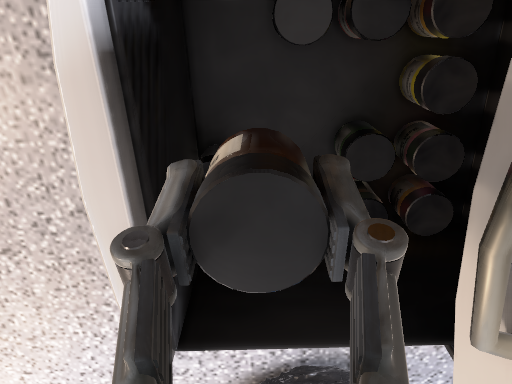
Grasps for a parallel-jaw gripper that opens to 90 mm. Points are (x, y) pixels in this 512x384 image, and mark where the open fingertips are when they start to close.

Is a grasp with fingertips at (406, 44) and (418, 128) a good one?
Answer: No

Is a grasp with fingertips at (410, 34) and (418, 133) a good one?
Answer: No

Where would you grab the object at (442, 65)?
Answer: [[386, 96], [481, 74]]

